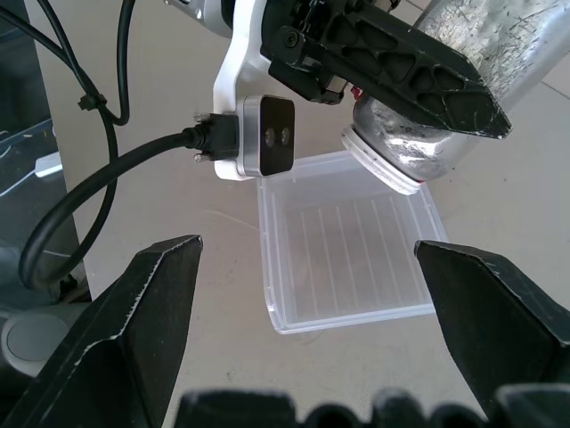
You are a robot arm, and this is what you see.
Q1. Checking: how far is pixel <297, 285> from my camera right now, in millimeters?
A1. 247 mm

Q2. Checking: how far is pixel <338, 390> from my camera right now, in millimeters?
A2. 210 mm

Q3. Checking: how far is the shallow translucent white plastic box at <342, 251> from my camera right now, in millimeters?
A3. 252 mm

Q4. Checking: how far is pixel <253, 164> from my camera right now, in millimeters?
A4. 156 mm

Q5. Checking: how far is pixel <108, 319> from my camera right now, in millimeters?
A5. 61 mm

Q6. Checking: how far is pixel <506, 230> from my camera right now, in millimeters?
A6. 238 mm

